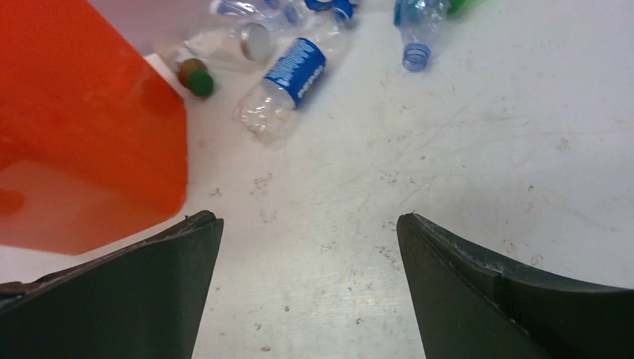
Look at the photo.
is the spot at pixel [90, 218] more distant from the lens than the spot at pixel [116, 273]
a) Yes
b) No
Answer: a
Does the camera see the spot at pixel [478, 250] from a shorter distance than the spot at pixel [128, 233]?
a) No
b) Yes
Answer: b
Which object has the greater depth, the spot at pixel [15, 172] or the spot at pixel [504, 91]?
a) the spot at pixel [504, 91]
b) the spot at pixel [15, 172]
Answer: a
Estimate the camera's range to the spot at pixel [312, 171].
a) 403 mm
b) 193 mm
Answer: a
What's the distance between the spot at pixel [504, 91] and the spot at pixel [128, 233]?
a) 264 mm
b) 68 mm
c) 134 mm
d) 520 mm
Answer: d
What is the distance between the spot at pixel [312, 171] and the spot at pixel [478, 250], measured point to point?
a) 500 mm
b) 310 mm
Answer: b
The spot at pixel [15, 172] and the spot at pixel [116, 273]: distance?
a) 695 mm
b) 69 mm
c) 149 mm
d) 322 mm
Answer: d
